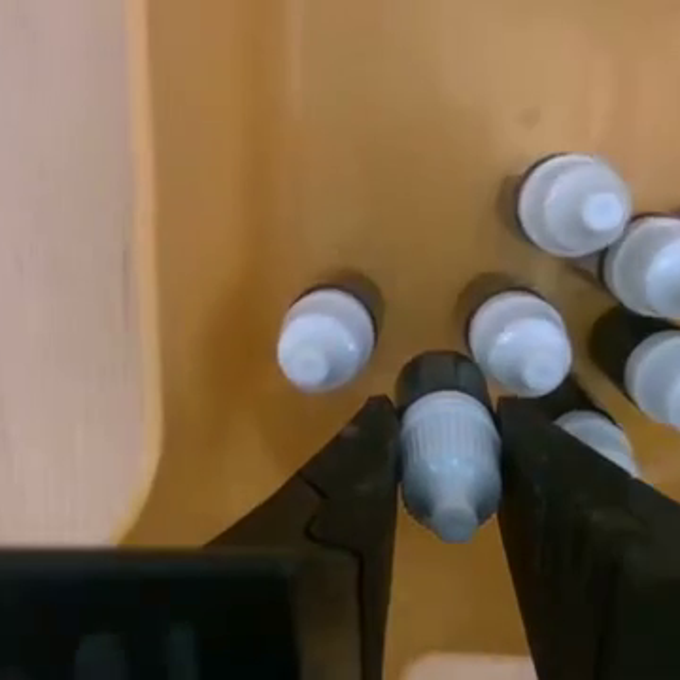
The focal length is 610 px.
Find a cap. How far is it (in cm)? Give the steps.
Position in the image: (573, 201)
Endpoints: (573, 153), (573, 255)
Size in pixels = 255 - 153 = 102 px
Real size: about 1.7 cm
Depth = focal length * real size / size in pixels = 610 * 1.7 / 102 = 10.2 cm
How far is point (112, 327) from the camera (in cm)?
14.9
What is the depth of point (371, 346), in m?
0.118
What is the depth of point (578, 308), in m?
0.141
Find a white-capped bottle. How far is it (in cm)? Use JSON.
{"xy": [665, 365], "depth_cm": 11.2}
